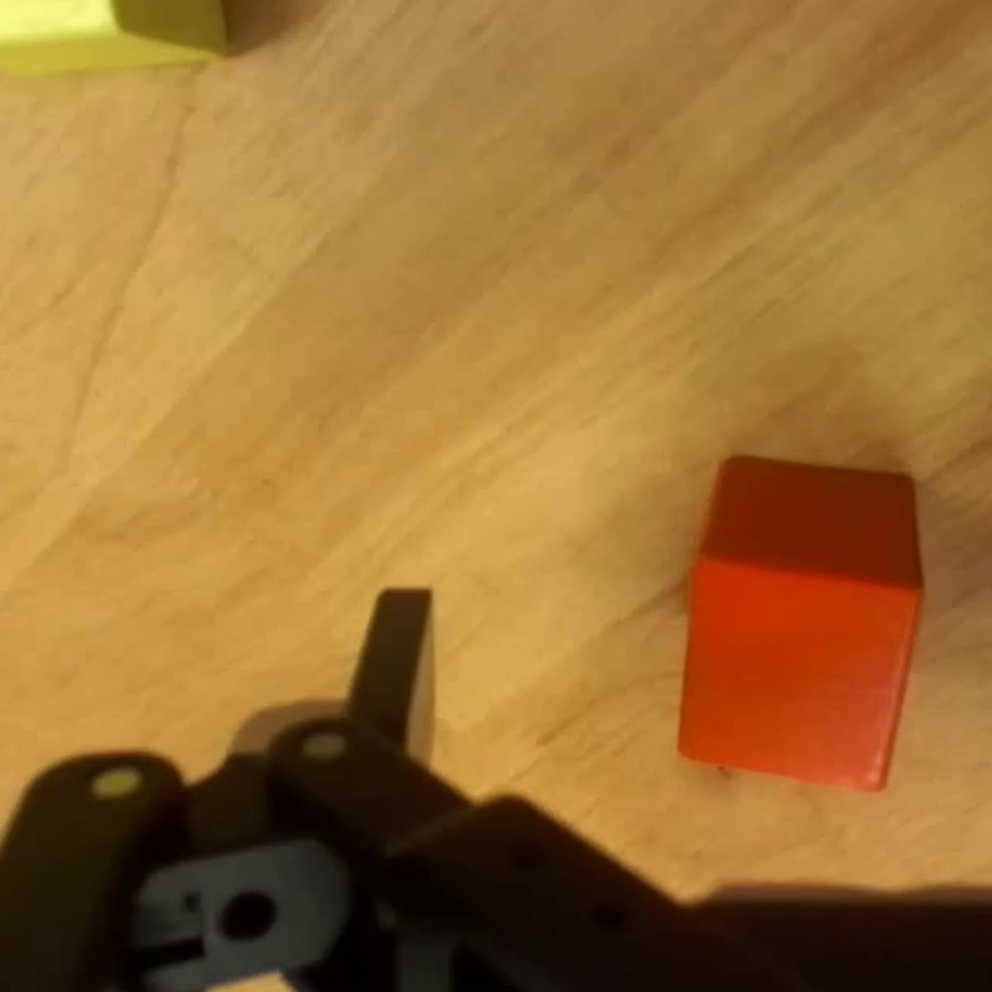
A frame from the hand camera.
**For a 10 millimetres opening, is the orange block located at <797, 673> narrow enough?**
no

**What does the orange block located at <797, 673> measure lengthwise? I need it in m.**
0.044 metres

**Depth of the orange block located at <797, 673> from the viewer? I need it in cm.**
15.1 centimetres

